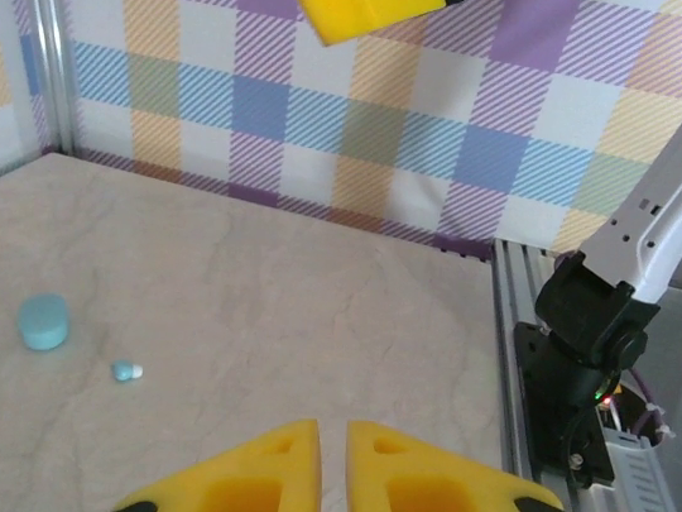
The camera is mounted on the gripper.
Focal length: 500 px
how much farther the point at [368, 173] is than the point at [52, 231] (centimeters)	16.9
how much farther the point at [65, 60] is than the point at [140, 421] (centimeters)	36.3
how much farther the point at [321, 113] is than the point at [639, 33] (centimeters)	13.0
sensor-to-point at [294, 249] distance (centimeters)	66.1
